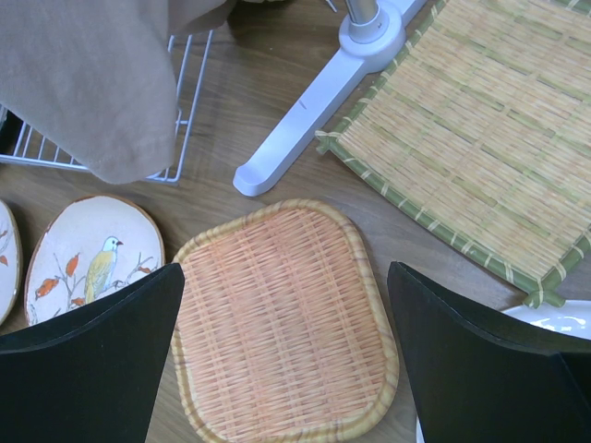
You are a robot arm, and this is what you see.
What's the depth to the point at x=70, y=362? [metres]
I'd estimate 0.077 m.
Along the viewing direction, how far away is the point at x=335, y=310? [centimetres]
It's 30.3 cm away.
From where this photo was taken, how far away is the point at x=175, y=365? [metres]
0.335 m, roughly.
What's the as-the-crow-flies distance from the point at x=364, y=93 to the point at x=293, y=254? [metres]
It's about 0.163 m.
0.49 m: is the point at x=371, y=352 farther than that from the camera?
no
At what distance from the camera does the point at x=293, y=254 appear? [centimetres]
It's about 32.3 cm away.
